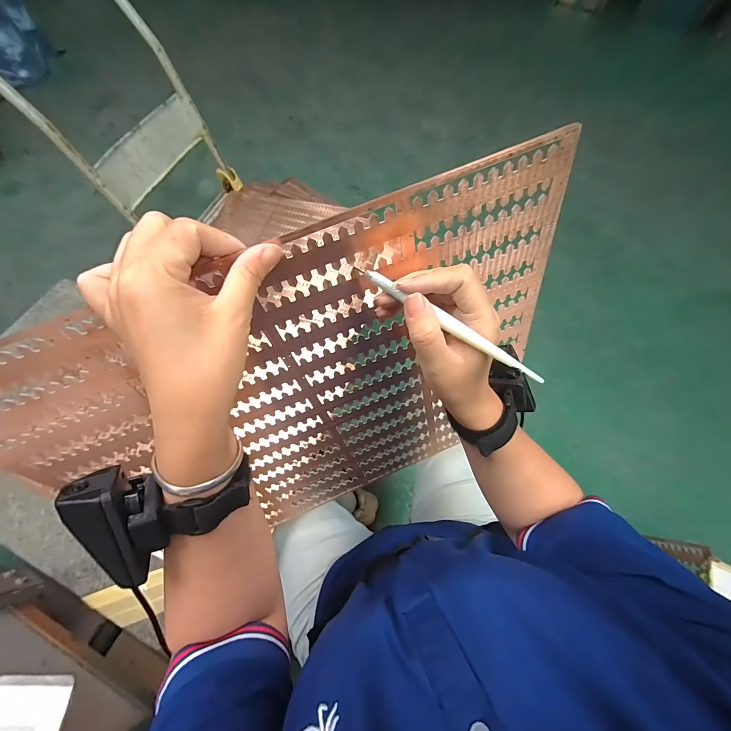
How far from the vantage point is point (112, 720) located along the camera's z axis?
32.8 cm

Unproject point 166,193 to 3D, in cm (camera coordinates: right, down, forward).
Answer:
(-85.7, -74.1, 138.2)

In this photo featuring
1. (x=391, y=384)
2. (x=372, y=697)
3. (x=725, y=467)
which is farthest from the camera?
(x=725, y=467)

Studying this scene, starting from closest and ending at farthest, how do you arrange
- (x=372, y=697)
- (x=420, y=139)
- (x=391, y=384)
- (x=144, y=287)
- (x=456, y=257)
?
(x=144, y=287), (x=372, y=697), (x=456, y=257), (x=391, y=384), (x=420, y=139)

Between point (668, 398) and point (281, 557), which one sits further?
point (668, 398)

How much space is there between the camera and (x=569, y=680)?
17.0cm

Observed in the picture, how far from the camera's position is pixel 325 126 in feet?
5.11

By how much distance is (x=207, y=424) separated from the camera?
0.18 m

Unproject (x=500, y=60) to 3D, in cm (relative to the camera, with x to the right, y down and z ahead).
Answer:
(69.1, -155.3, 163.0)

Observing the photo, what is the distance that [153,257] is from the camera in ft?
0.53

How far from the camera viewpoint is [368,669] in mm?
204

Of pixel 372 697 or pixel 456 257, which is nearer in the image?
pixel 372 697

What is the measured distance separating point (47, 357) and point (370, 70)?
233.0 cm

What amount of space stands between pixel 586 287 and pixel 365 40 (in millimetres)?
1874

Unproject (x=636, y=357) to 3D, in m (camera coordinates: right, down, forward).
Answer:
(0.983, -0.027, 1.154)

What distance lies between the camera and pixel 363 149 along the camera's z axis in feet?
5.19

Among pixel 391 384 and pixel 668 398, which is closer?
pixel 391 384

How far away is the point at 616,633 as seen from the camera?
7.32 inches

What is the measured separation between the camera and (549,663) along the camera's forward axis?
0.18 meters

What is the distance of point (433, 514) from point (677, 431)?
3.517 ft

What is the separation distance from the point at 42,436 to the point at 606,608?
0.43 meters

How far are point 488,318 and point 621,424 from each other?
4.028 ft

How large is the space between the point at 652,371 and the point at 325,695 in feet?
4.61
